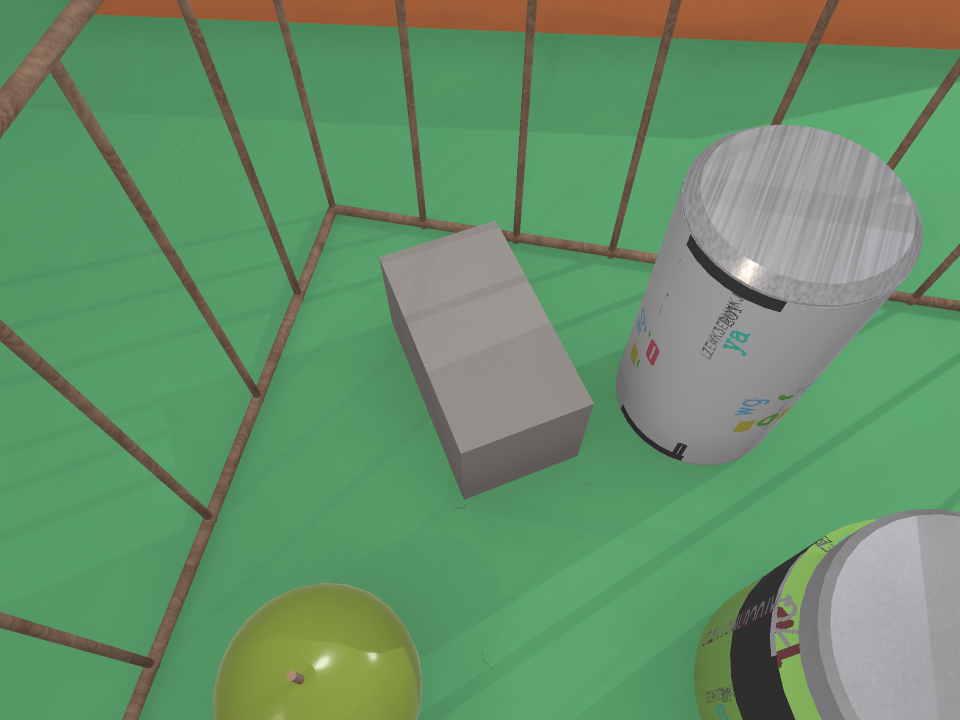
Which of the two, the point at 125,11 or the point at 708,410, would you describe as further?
the point at 125,11

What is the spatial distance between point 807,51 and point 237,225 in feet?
0.847

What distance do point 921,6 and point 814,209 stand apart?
0.971 feet

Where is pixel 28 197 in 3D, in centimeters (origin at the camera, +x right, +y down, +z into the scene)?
(-22.9, -8.3, 35.7)

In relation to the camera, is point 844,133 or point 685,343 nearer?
point 685,343

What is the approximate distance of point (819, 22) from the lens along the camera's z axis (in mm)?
220

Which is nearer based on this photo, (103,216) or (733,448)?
(733,448)

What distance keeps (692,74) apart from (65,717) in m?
0.421

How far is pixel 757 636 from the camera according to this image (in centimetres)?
18.8

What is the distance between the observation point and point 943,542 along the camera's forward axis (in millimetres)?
167

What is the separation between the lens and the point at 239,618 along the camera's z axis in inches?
10.10

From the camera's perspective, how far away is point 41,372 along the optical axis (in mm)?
167

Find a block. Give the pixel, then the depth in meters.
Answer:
[485, 358], 0.255 meters

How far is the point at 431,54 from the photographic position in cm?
41.2

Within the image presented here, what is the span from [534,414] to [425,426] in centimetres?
6.6

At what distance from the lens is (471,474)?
257mm

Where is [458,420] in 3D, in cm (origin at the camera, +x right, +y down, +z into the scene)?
(-0.7, 2.1, 24.3)

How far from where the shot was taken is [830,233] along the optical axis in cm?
18.9
